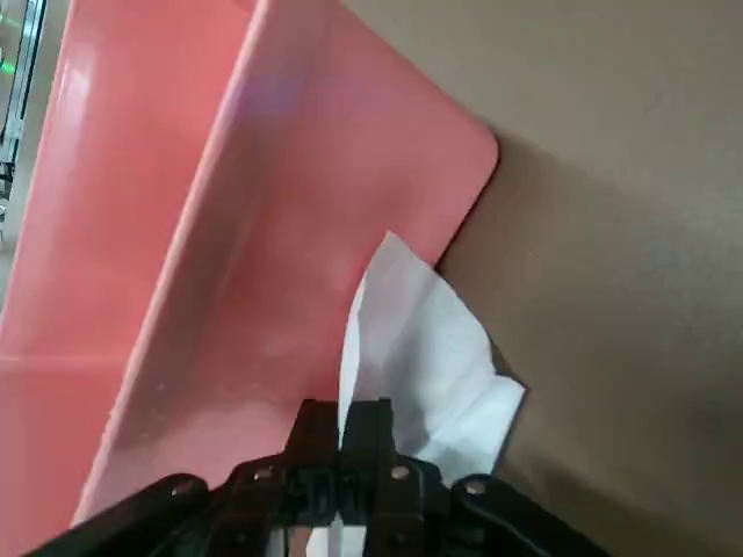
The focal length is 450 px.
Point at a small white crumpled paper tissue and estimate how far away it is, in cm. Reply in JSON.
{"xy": [424, 366], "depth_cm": 16.5}
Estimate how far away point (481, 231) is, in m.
0.163
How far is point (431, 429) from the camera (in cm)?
16.3
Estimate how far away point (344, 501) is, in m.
0.114
